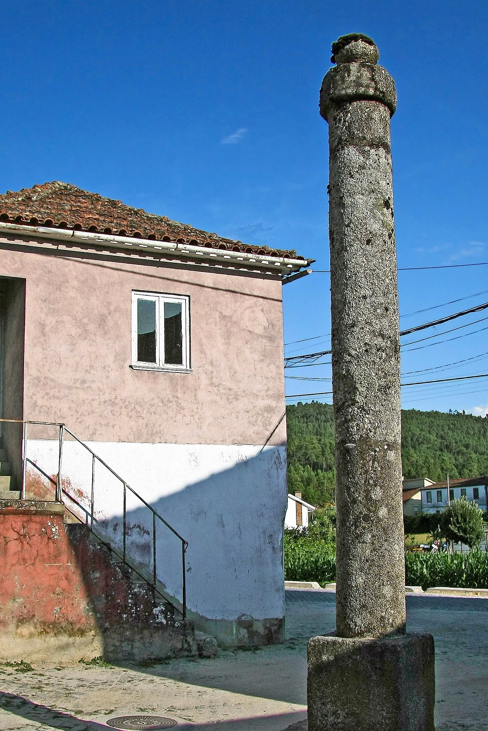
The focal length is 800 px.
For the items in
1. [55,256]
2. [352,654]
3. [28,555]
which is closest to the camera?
[352,654]

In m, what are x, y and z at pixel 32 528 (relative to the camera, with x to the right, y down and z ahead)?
(-2.84, 2.20, 10.55)

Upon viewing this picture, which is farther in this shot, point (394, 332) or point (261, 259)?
point (261, 259)

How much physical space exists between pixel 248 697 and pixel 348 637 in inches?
192

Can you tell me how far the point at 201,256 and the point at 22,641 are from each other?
22.1 ft

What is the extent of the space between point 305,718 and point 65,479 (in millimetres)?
5781

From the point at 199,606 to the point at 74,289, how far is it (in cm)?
539

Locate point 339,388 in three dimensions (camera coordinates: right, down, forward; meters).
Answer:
(0.57, 0.14, 4.82)

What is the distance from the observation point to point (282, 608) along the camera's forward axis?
13.2 metres

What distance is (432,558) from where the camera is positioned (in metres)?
24.9

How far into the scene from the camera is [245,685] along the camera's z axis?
9.53 m

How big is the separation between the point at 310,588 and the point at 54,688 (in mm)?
16478

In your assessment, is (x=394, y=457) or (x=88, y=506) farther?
(x=88, y=506)

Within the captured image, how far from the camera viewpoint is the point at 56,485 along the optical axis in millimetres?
11726

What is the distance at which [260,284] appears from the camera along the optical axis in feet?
46.6

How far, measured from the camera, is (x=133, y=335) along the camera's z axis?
12.9 meters

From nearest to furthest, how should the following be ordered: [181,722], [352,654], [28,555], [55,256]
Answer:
[352,654] < [181,722] < [28,555] < [55,256]

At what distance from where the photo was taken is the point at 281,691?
9118 millimetres

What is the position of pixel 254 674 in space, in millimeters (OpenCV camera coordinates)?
(134, 4049, 10289)

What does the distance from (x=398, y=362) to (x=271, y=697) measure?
5470 millimetres

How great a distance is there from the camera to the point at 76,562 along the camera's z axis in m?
10.7

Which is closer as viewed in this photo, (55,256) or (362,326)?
(362,326)

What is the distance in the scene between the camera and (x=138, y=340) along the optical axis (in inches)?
513
